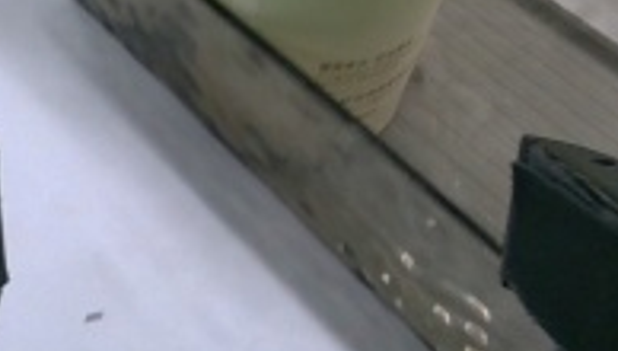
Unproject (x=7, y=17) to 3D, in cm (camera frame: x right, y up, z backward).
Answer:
(-12.6, 6.6, -27.1)

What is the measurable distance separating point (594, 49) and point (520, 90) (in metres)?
0.04

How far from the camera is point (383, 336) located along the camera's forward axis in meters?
0.23

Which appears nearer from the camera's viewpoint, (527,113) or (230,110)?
(230,110)

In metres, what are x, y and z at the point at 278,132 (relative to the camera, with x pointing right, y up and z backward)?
(-0.010, 0.013, -0.208)

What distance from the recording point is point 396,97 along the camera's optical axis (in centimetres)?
23.9

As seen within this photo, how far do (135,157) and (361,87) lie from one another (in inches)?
3.51

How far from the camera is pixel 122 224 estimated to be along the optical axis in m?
0.24

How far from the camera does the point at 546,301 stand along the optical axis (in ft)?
0.31

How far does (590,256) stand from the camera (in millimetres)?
85

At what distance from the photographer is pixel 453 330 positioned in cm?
20.8

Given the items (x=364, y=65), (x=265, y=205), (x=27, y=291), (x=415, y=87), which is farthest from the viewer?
(x=415, y=87)

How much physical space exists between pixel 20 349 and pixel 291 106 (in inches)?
4.60

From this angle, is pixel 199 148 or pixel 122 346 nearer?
pixel 122 346

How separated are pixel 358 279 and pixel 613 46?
14.6 centimetres

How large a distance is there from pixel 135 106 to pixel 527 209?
19.1 centimetres

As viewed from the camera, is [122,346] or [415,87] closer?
[122,346]

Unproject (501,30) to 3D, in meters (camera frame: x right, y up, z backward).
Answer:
(0.076, 0.059, -0.293)

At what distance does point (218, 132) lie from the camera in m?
0.25

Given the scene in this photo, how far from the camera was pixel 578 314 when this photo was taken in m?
0.09

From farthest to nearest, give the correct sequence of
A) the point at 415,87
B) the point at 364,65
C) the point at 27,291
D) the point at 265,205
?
1. the point at 415,87
2. the point at 265,205
3. the point at 27,291
4. the point at 364,65

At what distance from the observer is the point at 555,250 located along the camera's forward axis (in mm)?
91

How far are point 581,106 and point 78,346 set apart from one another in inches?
7.99
